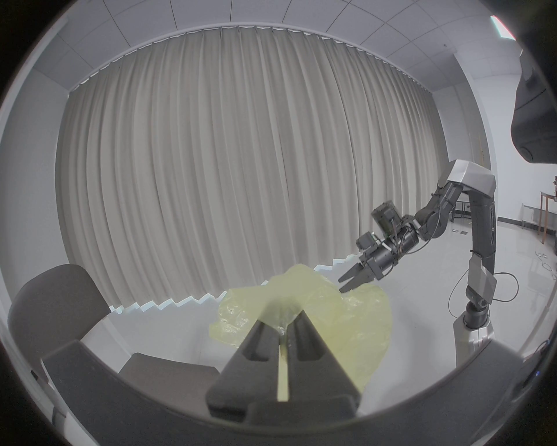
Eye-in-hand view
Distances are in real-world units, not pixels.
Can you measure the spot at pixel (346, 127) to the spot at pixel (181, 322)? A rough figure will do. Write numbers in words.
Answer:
two hundred thirty-seven centimetres
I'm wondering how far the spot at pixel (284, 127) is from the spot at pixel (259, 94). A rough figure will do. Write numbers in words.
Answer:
thirty-eight centimetres
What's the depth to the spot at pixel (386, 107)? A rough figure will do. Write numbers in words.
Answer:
one hundred twenty-nine centimetres
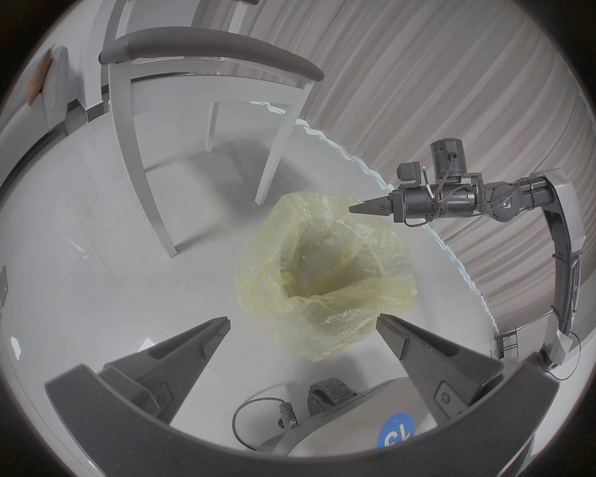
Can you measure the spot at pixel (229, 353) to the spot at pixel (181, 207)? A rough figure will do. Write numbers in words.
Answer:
forty-four centimetres
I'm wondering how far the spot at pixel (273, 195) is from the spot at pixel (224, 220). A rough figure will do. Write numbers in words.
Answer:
twenty-three centimetres
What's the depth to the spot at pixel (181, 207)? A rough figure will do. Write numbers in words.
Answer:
forty-three centimetres
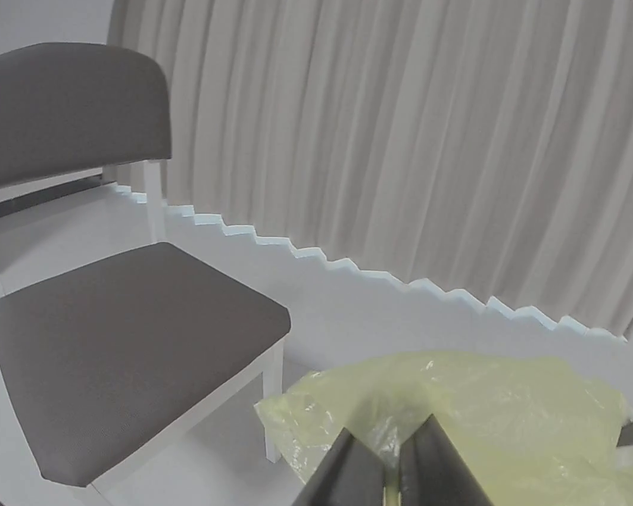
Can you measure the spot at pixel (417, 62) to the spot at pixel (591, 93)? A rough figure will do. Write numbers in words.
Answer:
seventy-four centimetres
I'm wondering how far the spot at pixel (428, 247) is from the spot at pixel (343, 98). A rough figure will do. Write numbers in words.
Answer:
seventy-nine centimetres
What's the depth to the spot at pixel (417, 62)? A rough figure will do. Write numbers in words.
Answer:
one hundred nine centimetres
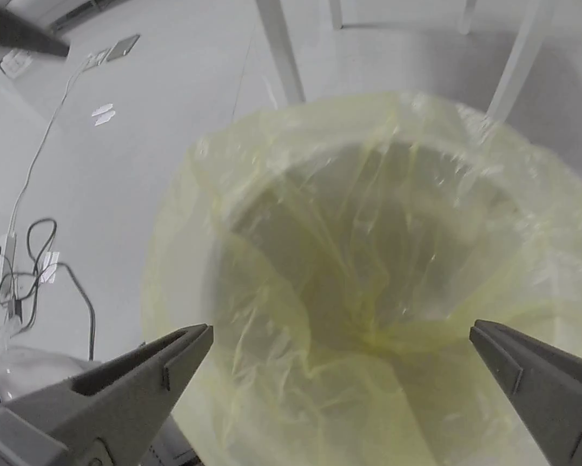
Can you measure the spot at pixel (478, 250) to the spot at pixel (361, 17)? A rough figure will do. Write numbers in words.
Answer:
seventy-four centimetres
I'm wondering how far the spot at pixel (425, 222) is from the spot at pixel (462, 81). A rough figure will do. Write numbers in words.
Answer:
forty-six centimetres
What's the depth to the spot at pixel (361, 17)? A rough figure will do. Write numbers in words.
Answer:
sixty-one centimetres
